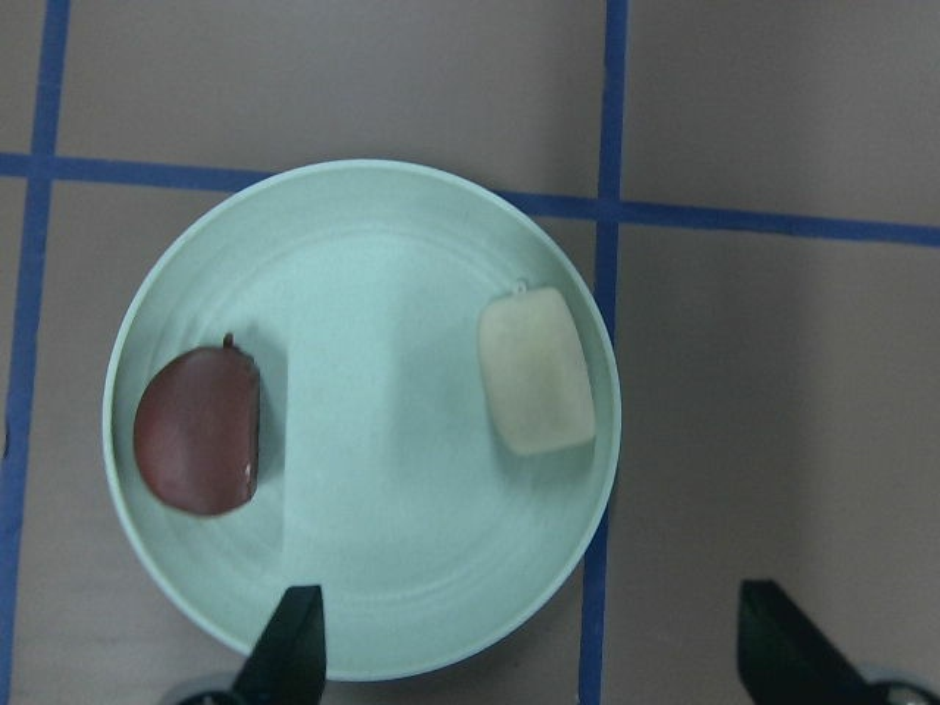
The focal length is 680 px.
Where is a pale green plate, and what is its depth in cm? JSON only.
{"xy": [350, 272], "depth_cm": 27.0}
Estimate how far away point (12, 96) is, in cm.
26.4
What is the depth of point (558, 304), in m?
0.265
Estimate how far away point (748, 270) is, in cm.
29.5
